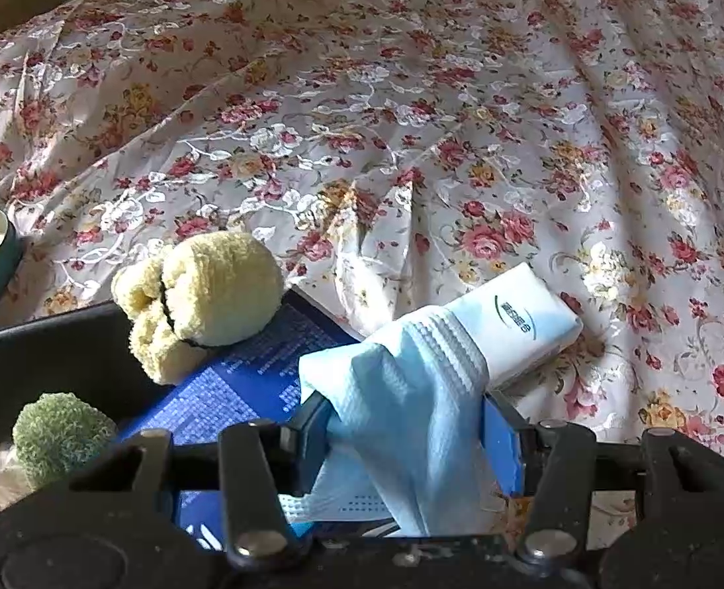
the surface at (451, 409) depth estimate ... 12.5 cm
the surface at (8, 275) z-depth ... 30.1 cm
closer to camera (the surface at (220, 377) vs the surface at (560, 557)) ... The surface at (560, 557)
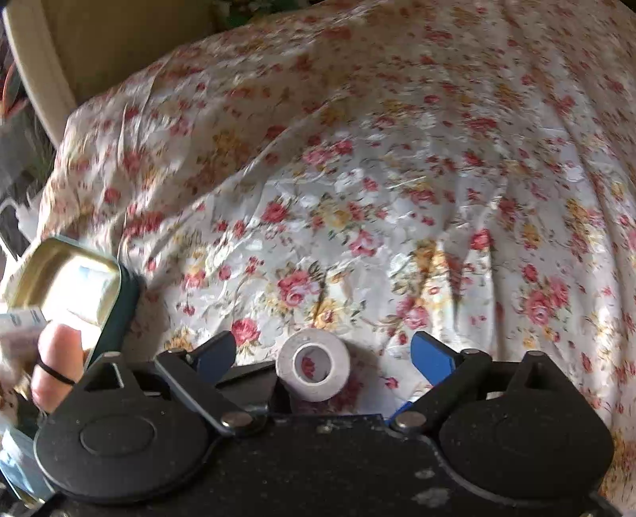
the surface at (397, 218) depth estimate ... 24.5 cm
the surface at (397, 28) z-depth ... 37.7 cm
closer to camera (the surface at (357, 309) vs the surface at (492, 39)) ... The surface at (357, 309)
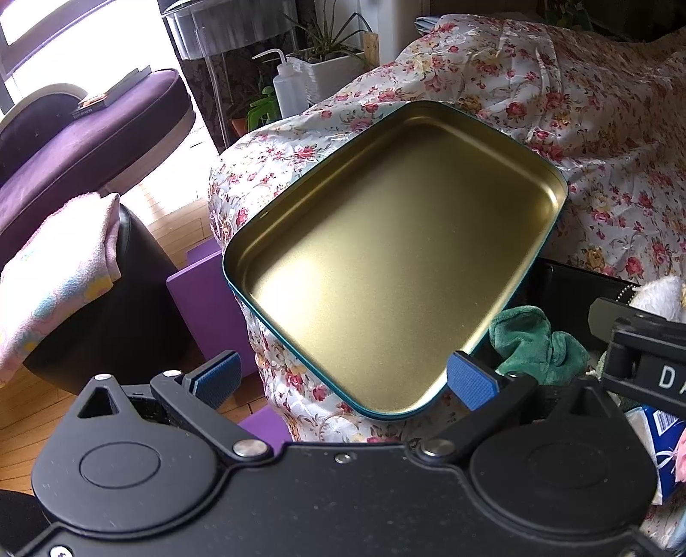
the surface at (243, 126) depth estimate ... 83.0 cm
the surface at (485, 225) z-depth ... 27.5 cm
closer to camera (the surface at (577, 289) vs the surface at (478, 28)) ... The surface at (577, 289)
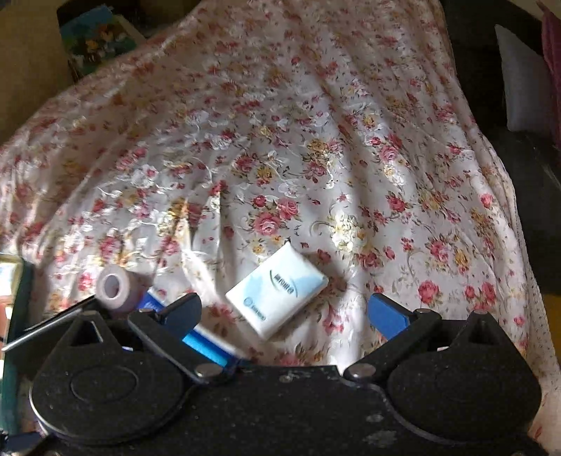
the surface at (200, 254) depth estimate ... 24.9 cm
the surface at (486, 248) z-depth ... 26.2 cm
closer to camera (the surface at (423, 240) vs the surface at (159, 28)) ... The surface at (423, 240)
